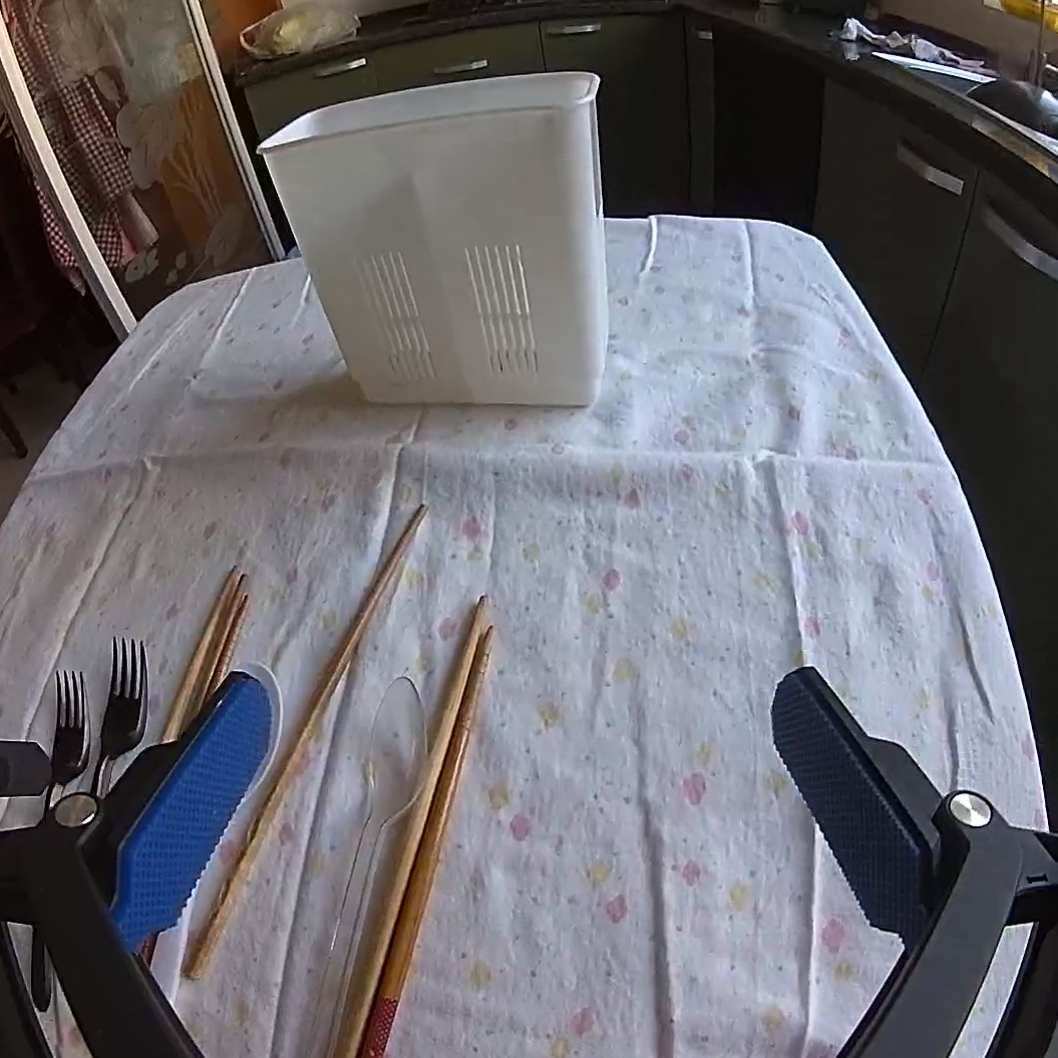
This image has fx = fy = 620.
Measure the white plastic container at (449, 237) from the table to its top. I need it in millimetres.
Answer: 157
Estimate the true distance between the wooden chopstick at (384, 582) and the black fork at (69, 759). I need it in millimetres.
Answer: 182
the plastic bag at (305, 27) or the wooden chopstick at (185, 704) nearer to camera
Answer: wooden chopstick
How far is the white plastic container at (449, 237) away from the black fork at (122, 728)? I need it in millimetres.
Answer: 262
